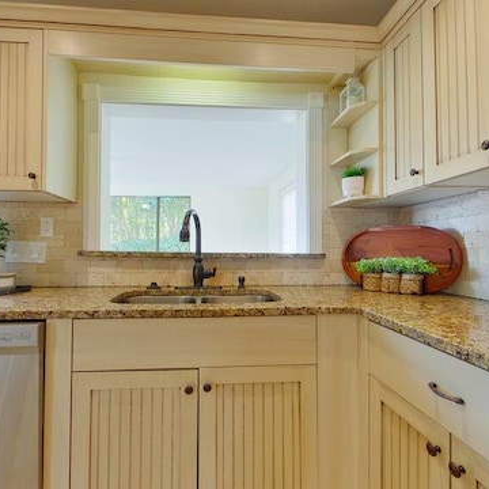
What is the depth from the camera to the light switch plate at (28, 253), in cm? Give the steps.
Edge pixels: (5, 251), (47, 253)
Actual size across the line of sight ≈ 21.5 cm
Size in pixels = √((47 - 5)² + (253 - 251)²) = 42 px
Focal length ≈ 360 px
Distance from the camera = focal length × actual size / size in pixels = 360 × 21.5 / 42 = 184.3 cm
